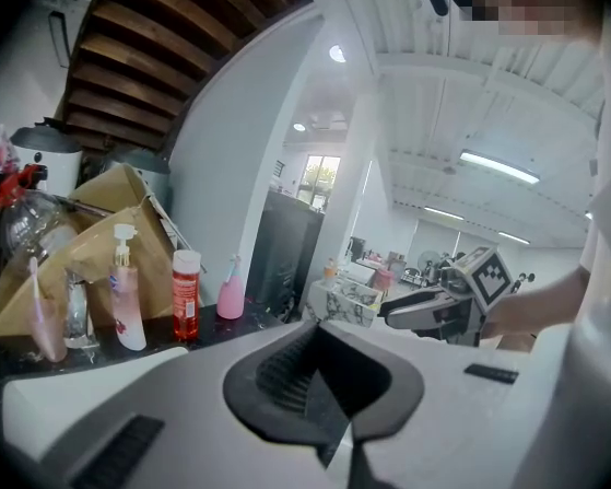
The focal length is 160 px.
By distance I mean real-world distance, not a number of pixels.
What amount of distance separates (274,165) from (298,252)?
81.2 centimetres

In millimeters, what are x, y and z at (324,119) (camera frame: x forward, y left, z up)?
(2372, -286, 2114)

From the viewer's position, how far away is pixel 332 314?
3.383 feet

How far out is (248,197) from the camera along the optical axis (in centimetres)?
77.7

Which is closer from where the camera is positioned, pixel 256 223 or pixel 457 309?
pixel 457 309

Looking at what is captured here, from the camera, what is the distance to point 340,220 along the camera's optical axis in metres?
1.453

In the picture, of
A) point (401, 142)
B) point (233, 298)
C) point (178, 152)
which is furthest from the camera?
point (401, 142)

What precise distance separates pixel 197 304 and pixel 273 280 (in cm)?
86.7

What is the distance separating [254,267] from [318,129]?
295.7cm

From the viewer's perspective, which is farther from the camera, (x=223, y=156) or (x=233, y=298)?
(x=223, y=156)

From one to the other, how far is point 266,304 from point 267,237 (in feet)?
1.658

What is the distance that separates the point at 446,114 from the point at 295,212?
229.5cm

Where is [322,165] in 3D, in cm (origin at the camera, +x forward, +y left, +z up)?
(322.0, -35.1, 165.0)

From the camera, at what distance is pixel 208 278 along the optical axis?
96.4 cm

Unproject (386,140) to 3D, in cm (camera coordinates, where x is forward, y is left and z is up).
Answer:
(239.9, -139.7, 183.7)

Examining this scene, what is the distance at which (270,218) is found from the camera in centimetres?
106.0

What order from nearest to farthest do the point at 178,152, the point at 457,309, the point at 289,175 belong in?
the point at 457,309
the point at 178,152
the point at 289,175

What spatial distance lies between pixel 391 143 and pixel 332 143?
3.705 feet

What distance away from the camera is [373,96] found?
1.289 meters

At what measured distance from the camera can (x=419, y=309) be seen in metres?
0.187

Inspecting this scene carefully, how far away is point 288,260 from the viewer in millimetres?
1305

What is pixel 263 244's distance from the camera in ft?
3.588
